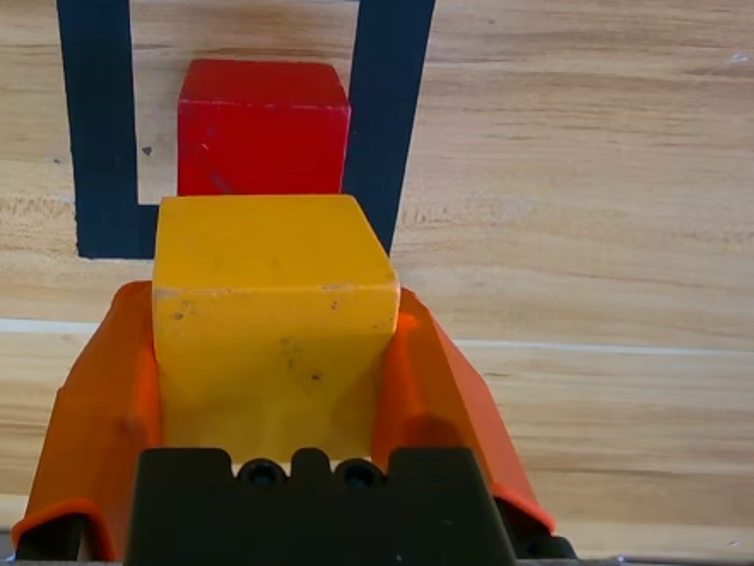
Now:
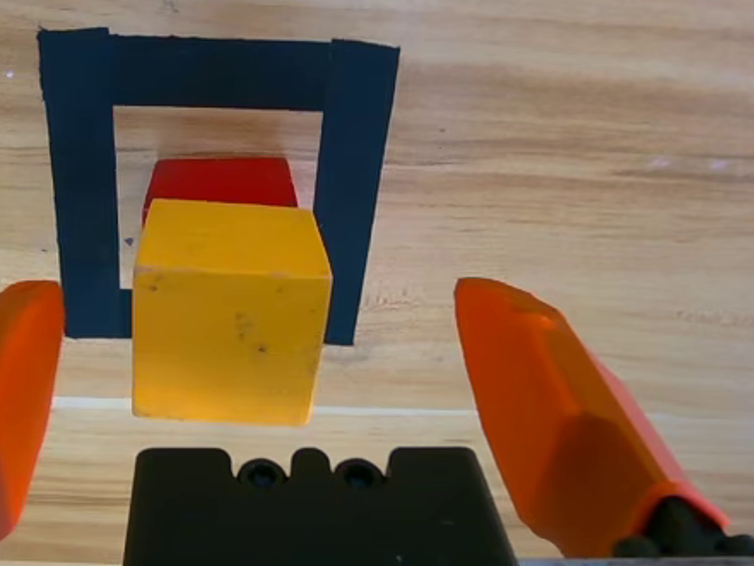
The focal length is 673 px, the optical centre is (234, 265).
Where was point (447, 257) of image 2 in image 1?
[492, 169]
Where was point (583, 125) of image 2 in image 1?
[652, 15]
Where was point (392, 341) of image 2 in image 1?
[430, 264]
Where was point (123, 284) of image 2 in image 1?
[142, 202]
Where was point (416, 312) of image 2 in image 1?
[456, 231]
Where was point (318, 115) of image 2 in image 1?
[354, 5]
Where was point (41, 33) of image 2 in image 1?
out of view
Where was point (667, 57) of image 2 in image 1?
out of view
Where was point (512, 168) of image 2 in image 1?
[568, 66]
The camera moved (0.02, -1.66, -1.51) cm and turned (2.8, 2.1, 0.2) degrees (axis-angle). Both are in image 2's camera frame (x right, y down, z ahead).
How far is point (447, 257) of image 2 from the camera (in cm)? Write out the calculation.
In image 1: (492, 169)
Lens distortion: small
With the camera's turn undone = (492, 169) rotated by (-2.8, -2.1, -0.2) degrees = (462, 203)
Shift in y = 203 − 257 = -54 px
Pixels from centre = 203 − 265 = -62 px
Depth = (focal length × move down − pixels from centre × move ahead) ÷ shift = (673 × (-1.66) − (-62) × (-1.51)) ÷ (-54) = (-1117.18 − 93.62) ÷ (-54) = -1210.8 ÷ (-54) = 22.4 cm
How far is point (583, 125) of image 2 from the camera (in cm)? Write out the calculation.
In image 1: (652, 15)
Lens distortion: small
With the camera's turn undone = (652, 15) rotated by (-2.8, -2.1, -0.2) degrees = (611, 55)
Shift in y = 55 − 125 = -70 px
Pixels from centre = 55 − 265 = -210 px
Depth = (focal length × move down − pixels from centre × move ahead) ÷ shift = (673 × (-1.66) − (-210) × (-1.51)) ÷ (-70) = (-1117.18 − 317.1) ÷ (-70) = -1434.28 ÷ (-70) = 20.5 cm
